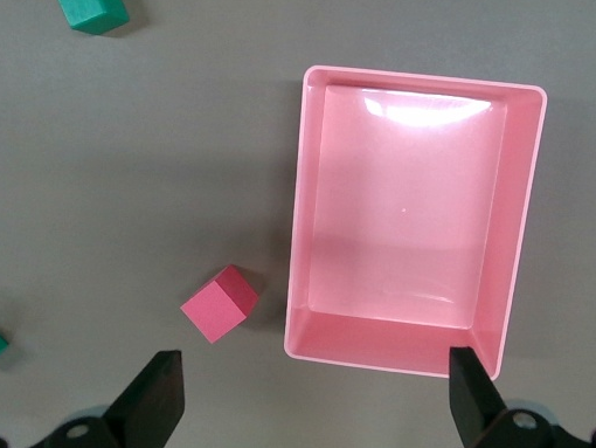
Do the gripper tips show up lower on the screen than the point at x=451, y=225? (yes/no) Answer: yes
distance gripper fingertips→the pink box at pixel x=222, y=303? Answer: 0.414 meters
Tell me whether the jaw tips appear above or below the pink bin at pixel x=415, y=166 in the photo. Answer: below
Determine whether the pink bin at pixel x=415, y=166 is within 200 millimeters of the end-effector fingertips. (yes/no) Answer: no
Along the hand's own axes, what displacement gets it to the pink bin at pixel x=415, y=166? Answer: 0.099 meters right, then 0.044 meters up, then 0.399 meters forward
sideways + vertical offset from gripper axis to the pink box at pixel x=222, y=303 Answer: 0.135 meters left, then 0.120 meters down
